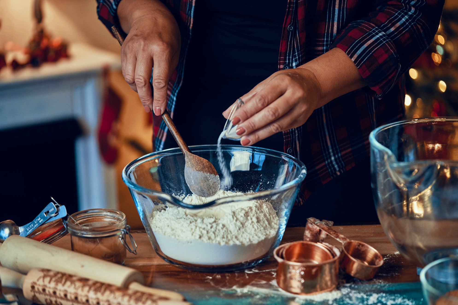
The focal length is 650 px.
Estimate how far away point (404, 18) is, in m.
0.983
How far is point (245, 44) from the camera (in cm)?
107.3
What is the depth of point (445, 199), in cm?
77.0
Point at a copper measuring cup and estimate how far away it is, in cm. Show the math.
Pixel: (353, 254)
Edge pixels: (310, 217), (375, 272)
Apparent span = sqrt((375 - 310)**2 + (272 - 217)**2) = 85 px
True span ~ 10.6 cm
Depth = focal length * true span / apparent span = 650 * 10.6 / 85 = 81.1 cm
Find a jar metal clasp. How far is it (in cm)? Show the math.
Pixel: (130, 239)
Edge pixels: (123, 228), (135, 254)
Apparent span = sqrt((135 - 123)**2 + (254 - 228)**2) = 29 px
True span ~ 3.8 cm
Depth = focal length * true span / apparent span = 650 * 3.8 / 29 = 85.2 cm
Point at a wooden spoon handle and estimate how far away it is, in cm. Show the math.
Pixel: (165, 113)
Edge pixels: (113, 25), (186, 152)
Apparent span = sqrt((186 - 113)**2 + (152 - 25)**2) = 146 px
True span ~ 21.6 cm
Depth = focal length * true span / apparent span = 650 * 21.6 / 146 = 96.2 cm
